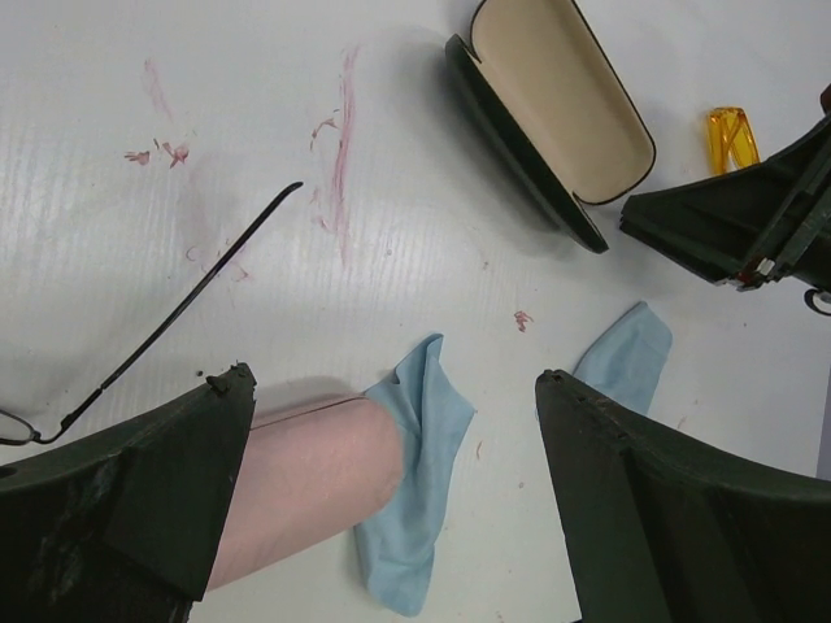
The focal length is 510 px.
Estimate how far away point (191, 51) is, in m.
0.225
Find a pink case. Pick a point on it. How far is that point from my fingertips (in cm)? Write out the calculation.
Where the fingertips would meet: at (397, 381), depth ≈ 14.9 cm
Pink case: at (321, 467), depth ≈ 23.4 cm
Ahead = object depth - fingertip depth = 23.4 - 14.9 = 8.5 cm
Right of the fingertips ≈ -3.9 cm
Down from the fingertips ≈ 5.1 cm
Distance = √(ahead² + right² + down²) = √(8.5² + (-3.9)² + 5.1²) = 10.7 cm
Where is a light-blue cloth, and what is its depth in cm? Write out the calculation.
Position in the image: (396, 539)
Opposite edges: (370, 593), (437, 335)
Size in pixels = √((437 - 370)² + (593 - 335)²) = 267 px
Actual size ≈ 15.2 cm
Distance from the camera = focal length · actual size / size in pixels = 510 · 15.2 / 267 = 29.0 cm
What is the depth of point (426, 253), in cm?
30.1
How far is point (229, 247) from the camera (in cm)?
24.0
